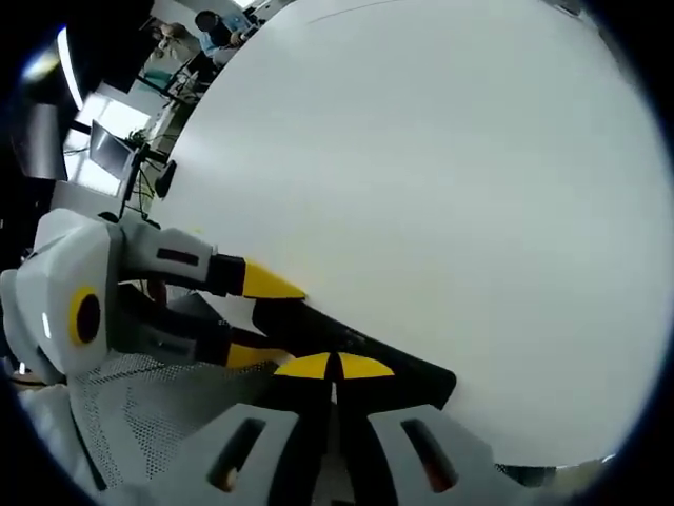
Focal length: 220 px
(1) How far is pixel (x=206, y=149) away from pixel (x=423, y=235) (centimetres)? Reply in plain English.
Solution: It's about 40.6 cm.
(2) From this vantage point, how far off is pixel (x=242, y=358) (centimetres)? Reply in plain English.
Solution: Its depth is about 12.9 cm.
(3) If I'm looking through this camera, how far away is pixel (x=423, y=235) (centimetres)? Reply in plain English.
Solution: 13.6 cm or so.
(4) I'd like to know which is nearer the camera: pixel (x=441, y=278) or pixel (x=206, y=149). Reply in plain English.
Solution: Closer: pixel (x=441, y=278)
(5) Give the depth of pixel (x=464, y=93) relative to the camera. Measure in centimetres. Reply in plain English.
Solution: That's 12.9 cm.
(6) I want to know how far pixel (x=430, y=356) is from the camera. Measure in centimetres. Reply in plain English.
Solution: It's 12.0 cm away.
